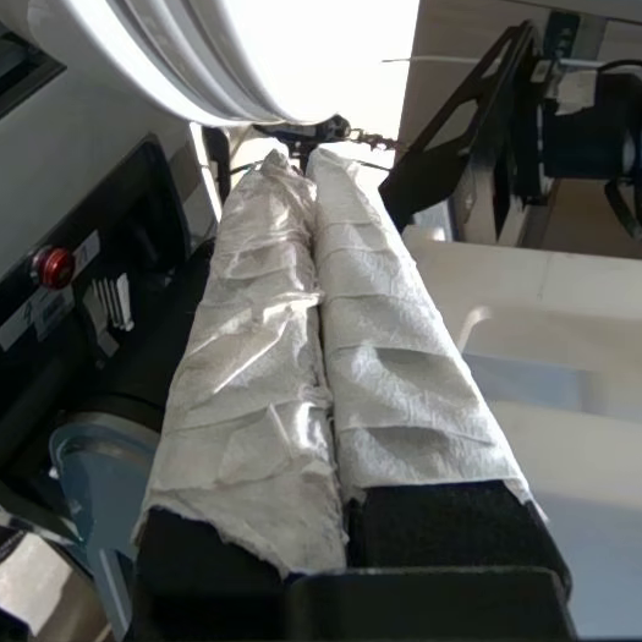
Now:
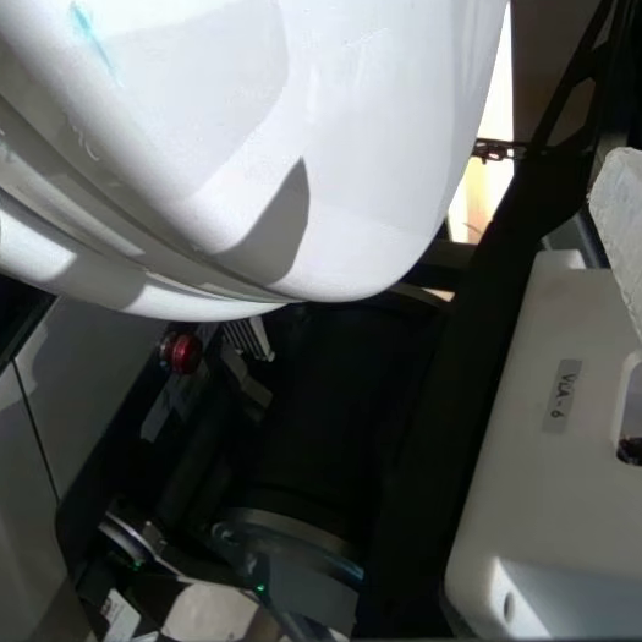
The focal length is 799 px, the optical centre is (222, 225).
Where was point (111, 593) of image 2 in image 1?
out of view
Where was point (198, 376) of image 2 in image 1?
[64, 299]
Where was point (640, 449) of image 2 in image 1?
hidden
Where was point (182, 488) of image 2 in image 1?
[19, 422]
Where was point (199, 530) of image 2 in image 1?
[27, 469]
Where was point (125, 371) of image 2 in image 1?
out of view
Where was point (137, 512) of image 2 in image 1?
out of view
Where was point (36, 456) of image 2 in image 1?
out of view
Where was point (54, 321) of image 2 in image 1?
out of view
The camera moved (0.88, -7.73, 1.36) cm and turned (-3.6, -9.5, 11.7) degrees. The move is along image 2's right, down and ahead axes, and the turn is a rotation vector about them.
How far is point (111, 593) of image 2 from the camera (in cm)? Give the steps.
In image 1: out of view, so can't triangulate
Estimated depth: about 58.3 cm
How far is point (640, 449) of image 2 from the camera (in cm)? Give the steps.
In image 1: hidden, so can't triangulate
Estimated depth: about 36.4 cm
